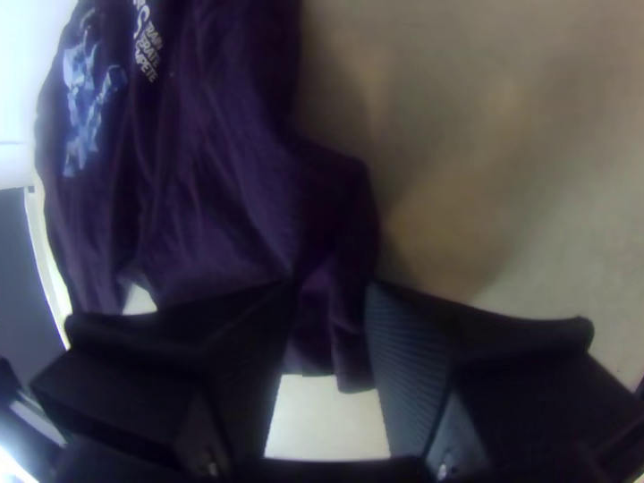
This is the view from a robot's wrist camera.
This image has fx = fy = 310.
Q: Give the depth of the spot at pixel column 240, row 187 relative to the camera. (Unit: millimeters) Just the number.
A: 145
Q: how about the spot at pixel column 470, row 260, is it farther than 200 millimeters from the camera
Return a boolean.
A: false
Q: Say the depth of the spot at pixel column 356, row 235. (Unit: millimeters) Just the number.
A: 124
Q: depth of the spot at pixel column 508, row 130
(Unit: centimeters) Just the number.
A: 9
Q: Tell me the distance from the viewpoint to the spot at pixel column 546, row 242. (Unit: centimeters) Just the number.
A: 10
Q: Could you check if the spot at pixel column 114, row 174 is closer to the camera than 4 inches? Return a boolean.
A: false
